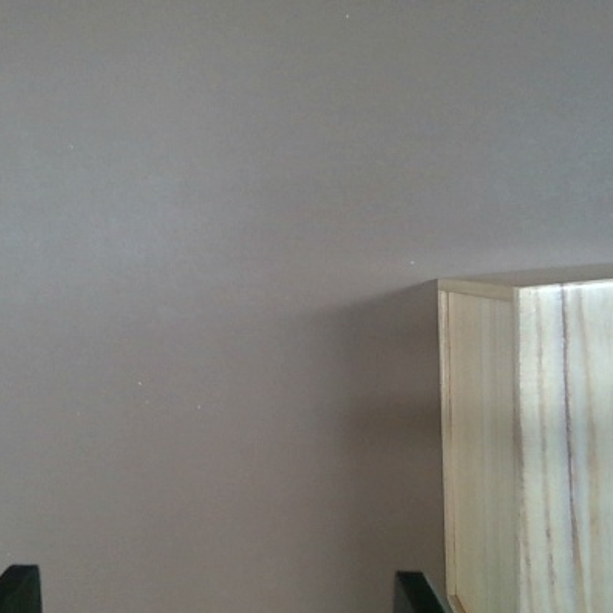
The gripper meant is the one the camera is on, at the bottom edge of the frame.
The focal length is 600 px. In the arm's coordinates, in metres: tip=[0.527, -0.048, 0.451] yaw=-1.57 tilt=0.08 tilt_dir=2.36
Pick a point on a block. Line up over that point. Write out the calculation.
Block: pixel (596, 378)
Where the gripper would land: (271, 373)
Gap right in the picture ≈ 0.222 m
Gap up in the picture ≈ 0.024 m
Picture right, in the arm's axes = (cos(yaw), sin(yaw)) = (cos(-1.57), sin(-1.57)) = (0.001, -1.000)
Picture up, in the arm's axes = (-sin(yaw), cos(yaw)) = (1.000, 0.001)
Move = gap right × picture right + gap up × picture up = 0.222 × (0.001, -1.000) + 0.024 × (1.000, 0.001) = (0.024, -0.222) m
Goal = tip + move = (0.527, -0.048) + (0.024, -0.222) = (0.551, -0.270) m
Length of the move = √(0.024² + (-0.222)²) = 0.223 m
Lined up already (within 0.02 m)? 0.223 ≥ 0.02, so no
